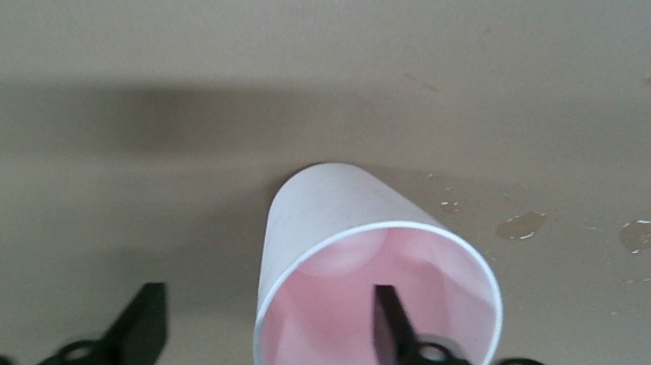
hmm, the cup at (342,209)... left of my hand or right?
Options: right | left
right
